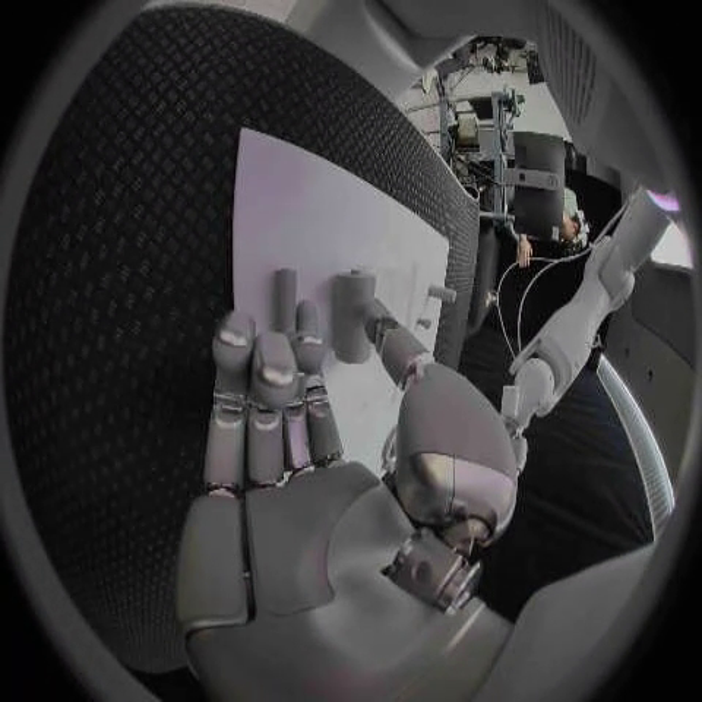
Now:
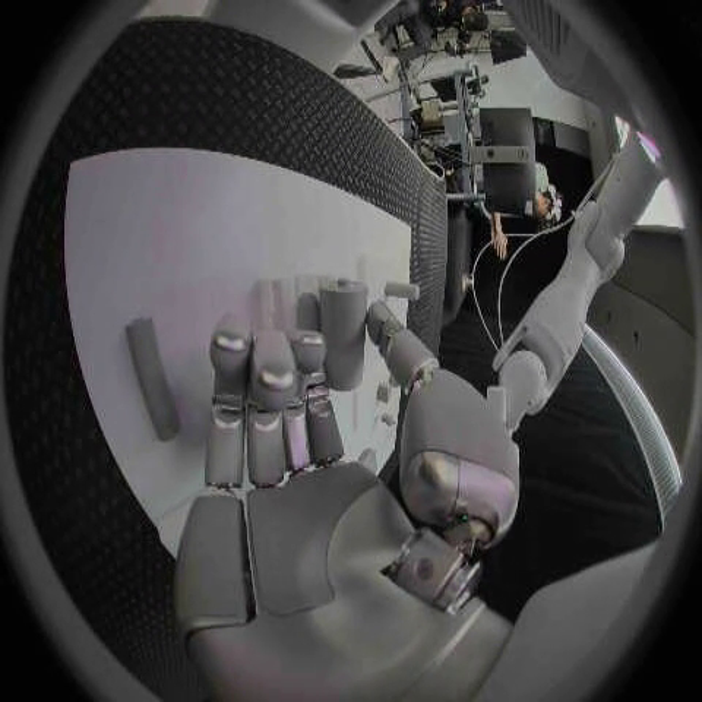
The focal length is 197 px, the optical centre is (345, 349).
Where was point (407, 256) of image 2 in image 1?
[444, 266]
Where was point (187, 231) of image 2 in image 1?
[318, 218]
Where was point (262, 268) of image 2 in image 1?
[358, 257]
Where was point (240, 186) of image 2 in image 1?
[349, 195]
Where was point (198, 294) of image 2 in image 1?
[320, 264]
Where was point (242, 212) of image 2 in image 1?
[349, 214]
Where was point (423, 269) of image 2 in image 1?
[454, 281]
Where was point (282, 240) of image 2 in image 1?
[371, 240]
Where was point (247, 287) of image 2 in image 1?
[349, 267]
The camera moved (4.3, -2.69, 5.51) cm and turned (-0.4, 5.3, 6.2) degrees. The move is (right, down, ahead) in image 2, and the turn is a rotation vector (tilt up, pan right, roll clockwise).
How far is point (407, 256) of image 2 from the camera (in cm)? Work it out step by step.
Match in image 1: (444, 266)
Lens distortion: too large to triangulate
Depth by eye: about 30.3 cm
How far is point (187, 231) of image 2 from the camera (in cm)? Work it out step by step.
Match in image 1: (318, 218)
Lens distortion: too large to triangulate
Depth by eye: about 7.8 cm
